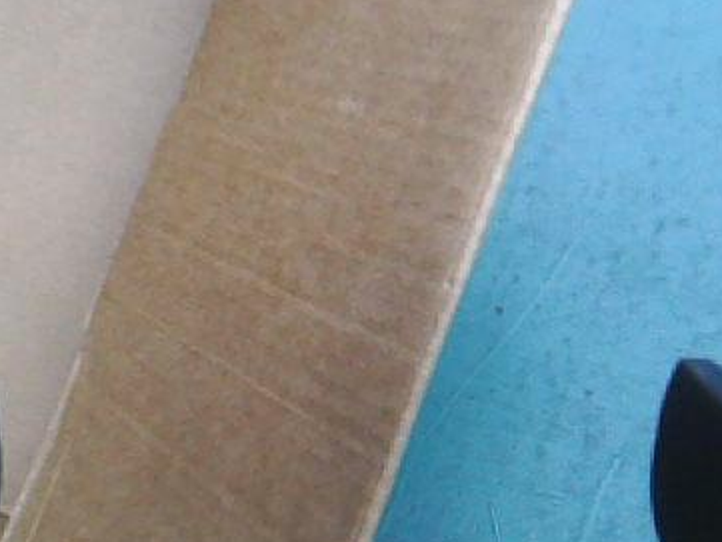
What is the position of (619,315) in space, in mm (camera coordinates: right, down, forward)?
(69, 11, 271)

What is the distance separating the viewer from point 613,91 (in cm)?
26.7

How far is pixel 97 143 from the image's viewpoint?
270 millimetres

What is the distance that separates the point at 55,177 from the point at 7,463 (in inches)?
3.10

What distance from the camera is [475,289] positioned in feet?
0.890

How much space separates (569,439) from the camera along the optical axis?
0.895 ft

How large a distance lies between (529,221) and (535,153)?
0.019m

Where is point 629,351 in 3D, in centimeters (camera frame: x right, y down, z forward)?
(7.1, 2.1, 27.1)

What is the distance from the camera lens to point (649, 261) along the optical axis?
0.270 meters

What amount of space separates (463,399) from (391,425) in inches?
4.99

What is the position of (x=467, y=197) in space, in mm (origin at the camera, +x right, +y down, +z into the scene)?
(16, -11, 148)

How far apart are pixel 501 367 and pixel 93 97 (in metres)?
0.134

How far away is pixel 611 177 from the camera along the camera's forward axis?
0.269 m

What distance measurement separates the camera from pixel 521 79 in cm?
14.6

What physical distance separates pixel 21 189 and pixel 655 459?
200 mm

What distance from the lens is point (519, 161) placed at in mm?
269

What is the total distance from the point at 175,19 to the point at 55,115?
4.3cm

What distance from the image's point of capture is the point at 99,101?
269 millimetres
